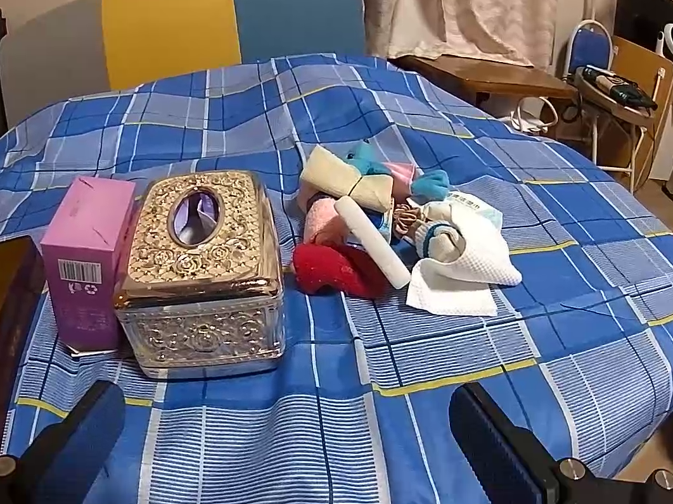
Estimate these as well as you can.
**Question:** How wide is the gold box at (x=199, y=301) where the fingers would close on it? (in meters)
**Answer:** 0.113 meters

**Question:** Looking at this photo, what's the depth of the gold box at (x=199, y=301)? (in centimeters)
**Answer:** 25.2 centimeters

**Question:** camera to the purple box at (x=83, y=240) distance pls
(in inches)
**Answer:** 10.1 inches

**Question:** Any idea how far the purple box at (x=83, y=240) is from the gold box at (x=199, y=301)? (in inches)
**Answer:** 3.9 inches

